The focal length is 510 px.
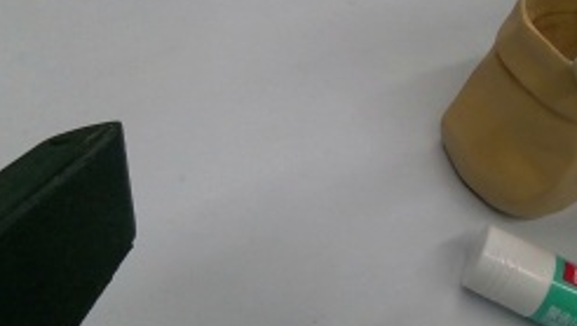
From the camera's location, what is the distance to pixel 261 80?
0.253 m

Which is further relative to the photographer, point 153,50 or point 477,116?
point 153,50

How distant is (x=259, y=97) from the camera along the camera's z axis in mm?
245

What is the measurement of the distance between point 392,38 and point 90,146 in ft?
0.739

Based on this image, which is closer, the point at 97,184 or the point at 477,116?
the point at 97,184

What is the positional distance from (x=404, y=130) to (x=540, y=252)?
0.086m

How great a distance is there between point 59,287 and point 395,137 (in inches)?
7.17

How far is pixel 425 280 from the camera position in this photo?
19.5 centimetres

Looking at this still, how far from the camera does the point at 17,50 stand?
9.92 inches

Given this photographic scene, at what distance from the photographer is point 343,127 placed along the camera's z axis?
0.780ft

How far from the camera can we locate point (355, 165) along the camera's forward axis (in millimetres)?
225

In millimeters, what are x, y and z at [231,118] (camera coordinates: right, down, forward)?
(-25, -21, 237)

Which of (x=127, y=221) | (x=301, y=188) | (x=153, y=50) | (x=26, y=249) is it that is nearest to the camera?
(x=26, y=249)

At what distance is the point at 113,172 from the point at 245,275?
0.111 metres

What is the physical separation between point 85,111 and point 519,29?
0.183 meters

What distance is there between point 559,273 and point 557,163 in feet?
0.131

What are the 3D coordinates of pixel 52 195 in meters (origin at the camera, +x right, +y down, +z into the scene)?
(-0.032, 0.004, 0.074)

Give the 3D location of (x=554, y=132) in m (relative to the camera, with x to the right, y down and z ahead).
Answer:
(0.096, -0.011, 0.174)

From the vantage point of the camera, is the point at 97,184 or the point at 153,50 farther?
the point at 153,50

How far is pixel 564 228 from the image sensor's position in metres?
0.213

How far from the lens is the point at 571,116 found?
6.52 inches

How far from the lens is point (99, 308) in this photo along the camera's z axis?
0.598ft

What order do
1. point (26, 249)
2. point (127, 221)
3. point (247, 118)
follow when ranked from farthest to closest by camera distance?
point (247, 118)
point (127, 221)
point (26, 249)
